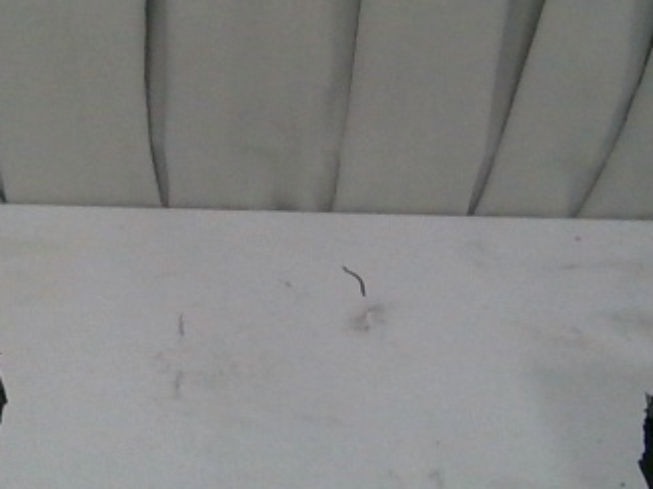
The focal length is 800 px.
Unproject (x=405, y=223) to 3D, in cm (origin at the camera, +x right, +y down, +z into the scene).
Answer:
(6.0, -1.7, 62.6)

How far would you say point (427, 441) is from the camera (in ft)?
1.484

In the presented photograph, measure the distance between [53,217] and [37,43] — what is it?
0.465 feet

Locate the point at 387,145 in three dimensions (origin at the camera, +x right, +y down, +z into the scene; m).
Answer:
(0.043, -0.072, 0.586)

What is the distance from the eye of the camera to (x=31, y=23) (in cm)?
49.5

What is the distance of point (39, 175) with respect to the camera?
1.907 ft

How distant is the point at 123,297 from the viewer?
1.722 feet

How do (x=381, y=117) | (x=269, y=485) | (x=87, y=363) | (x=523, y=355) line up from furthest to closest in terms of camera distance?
1. (x=381, y=117)
2. (x=523, y=355)
3. (x=87, y=363)
4. (x=269, y=485)

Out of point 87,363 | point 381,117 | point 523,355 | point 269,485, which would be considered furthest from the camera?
point 381,117

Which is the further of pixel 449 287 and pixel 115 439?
pixel 449 287

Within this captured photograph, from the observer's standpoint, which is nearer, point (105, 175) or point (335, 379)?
point (335, 379)

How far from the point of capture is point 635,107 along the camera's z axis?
1.914 feet

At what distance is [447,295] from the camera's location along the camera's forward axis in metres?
0.560

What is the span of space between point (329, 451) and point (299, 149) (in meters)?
0.232

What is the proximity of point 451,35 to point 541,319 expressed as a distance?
0.197 m

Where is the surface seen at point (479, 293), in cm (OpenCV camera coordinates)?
(10.4, 3.3, 56.6)

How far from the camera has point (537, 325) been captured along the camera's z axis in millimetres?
546

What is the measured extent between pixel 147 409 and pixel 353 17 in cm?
27.8

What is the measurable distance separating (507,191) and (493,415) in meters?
0.215

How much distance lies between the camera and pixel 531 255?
0.610 m

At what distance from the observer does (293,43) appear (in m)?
0.522

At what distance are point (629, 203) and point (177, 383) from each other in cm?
38.9

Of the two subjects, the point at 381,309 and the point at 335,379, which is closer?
the point at 335,379
